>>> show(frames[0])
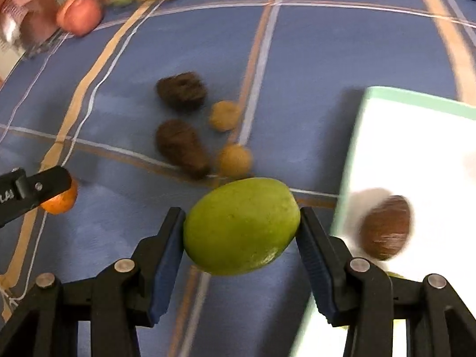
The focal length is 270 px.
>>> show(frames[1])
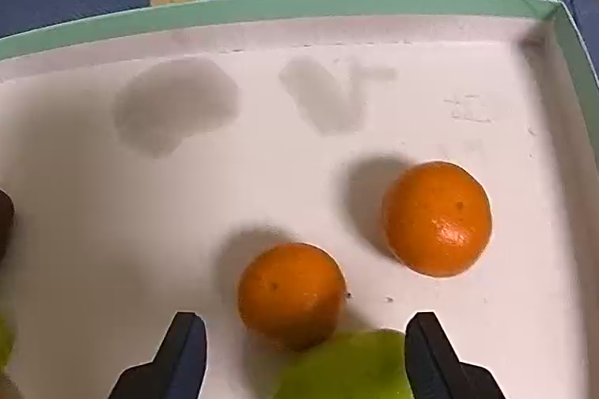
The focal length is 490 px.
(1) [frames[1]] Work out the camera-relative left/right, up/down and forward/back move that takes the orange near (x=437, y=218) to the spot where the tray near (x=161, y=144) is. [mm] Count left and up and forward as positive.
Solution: (102, 29, 51)
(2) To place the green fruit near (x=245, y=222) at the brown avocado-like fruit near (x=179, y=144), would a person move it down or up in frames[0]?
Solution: up
